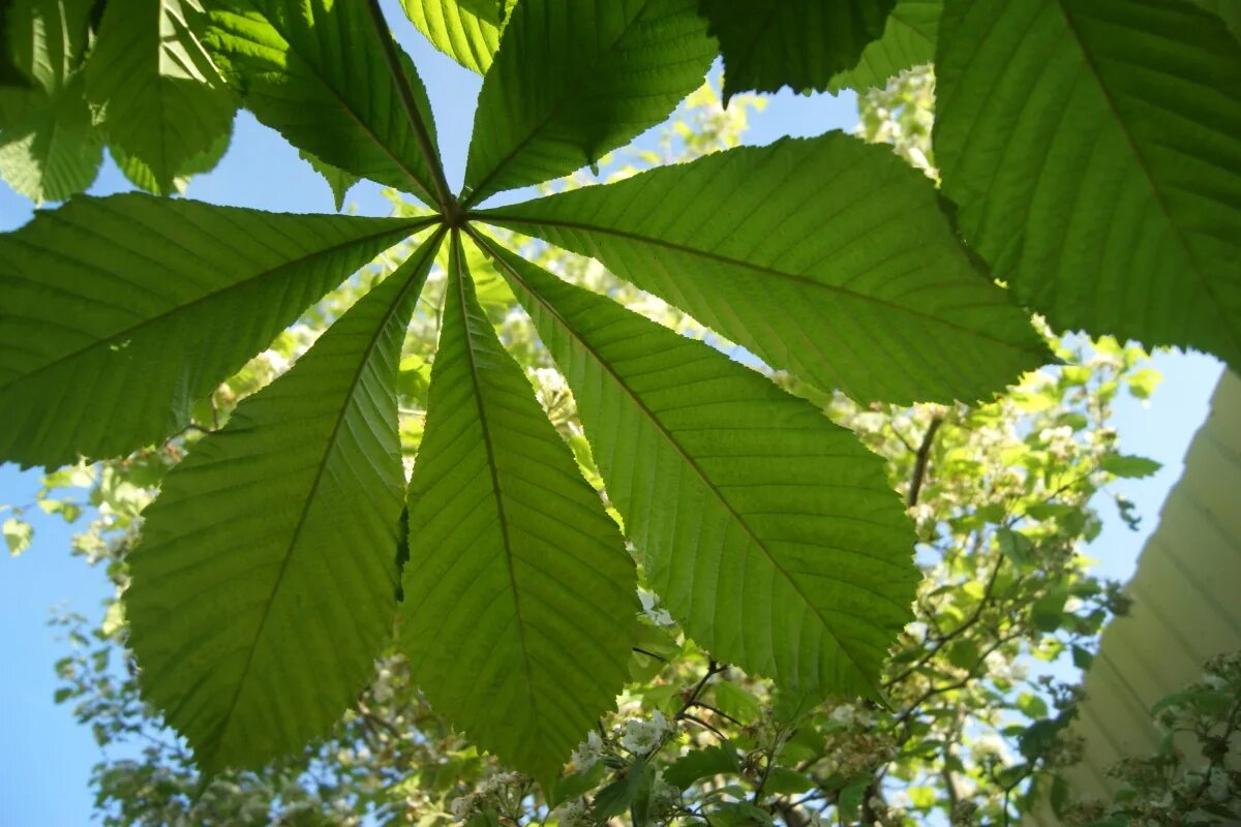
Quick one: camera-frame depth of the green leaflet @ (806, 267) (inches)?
About 13.5 inches.
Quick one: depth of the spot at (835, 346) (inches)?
About 13.7 inches.
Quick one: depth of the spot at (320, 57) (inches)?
About 13.9 inches.
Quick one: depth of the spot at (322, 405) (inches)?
About 14.3 inches.
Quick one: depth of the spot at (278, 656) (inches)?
About 14.0 inches.
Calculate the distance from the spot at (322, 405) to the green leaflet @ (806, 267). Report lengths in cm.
About 15.9 centimeters.
